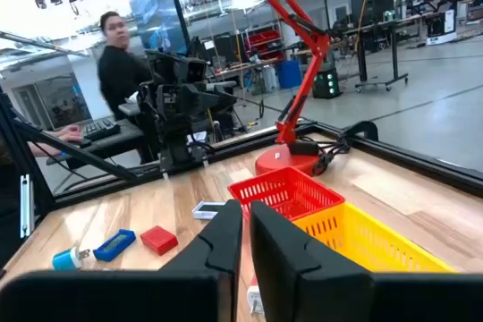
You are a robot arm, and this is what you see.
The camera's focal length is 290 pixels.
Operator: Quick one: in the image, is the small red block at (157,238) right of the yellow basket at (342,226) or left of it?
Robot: left
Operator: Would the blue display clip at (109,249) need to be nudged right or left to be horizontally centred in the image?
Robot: right
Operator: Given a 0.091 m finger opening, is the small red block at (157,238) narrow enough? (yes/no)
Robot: Yes
